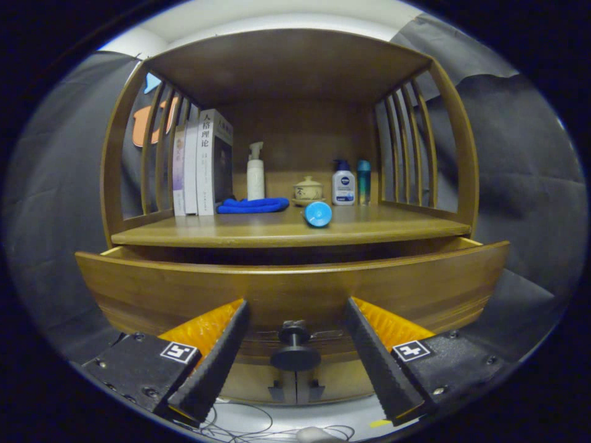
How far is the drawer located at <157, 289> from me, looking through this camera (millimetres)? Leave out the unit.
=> 135
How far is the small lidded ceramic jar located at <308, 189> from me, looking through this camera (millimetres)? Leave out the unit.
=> 463
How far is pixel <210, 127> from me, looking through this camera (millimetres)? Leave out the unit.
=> 344
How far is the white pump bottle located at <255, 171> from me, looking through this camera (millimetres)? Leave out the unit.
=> 479
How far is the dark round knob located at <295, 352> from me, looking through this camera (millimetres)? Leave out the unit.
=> 98
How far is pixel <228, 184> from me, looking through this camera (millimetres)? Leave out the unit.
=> 489
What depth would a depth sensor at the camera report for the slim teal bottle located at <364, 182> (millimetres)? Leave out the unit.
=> 523
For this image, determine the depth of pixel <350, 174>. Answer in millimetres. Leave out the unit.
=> 500
